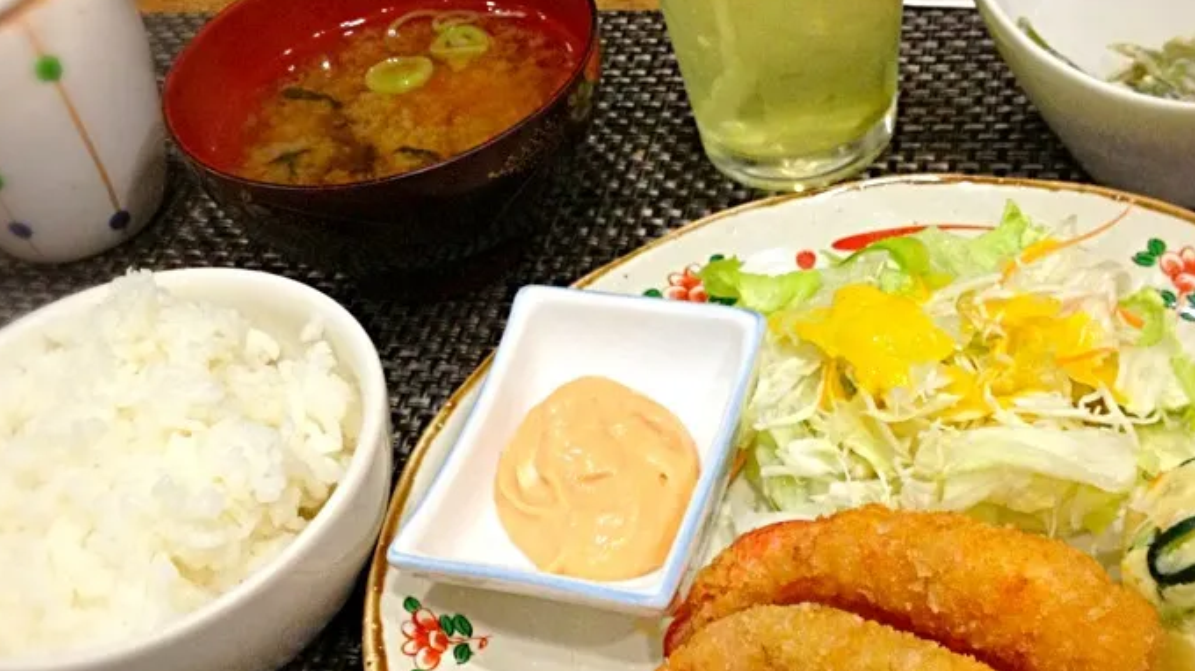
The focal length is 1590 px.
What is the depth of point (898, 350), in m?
0.397
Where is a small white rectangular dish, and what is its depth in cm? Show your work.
Position in the image: (535, 371)
Endpoints: (422, 575), (731, 308)
Size in the image = sqrt((731 - 422)^2 + (575 - 308)^2) = 408 px
Real size: about 10.1 cm
Depth = focal length * real size / size in the image = 1590 * 10.1 / 408 = 39.4 cm
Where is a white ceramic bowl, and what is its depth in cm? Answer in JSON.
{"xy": [1190, 0], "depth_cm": 36.6}
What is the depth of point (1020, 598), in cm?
32.6
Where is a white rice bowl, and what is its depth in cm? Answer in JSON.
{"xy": [125, 473], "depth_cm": 31.8}
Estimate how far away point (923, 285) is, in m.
0.410
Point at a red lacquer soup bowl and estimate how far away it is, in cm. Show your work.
Position in the image: (387, 201)
Endpoints: (173, 137), (598, 67)
Size in the image = sqrt((598 - 173)^2 + (137 - 67)^2) = 431 px
Real size: about 11.4 cm
Depth = focal length * real size / size in the image = 1590 * 11.4 / 431 = 42.1 cm
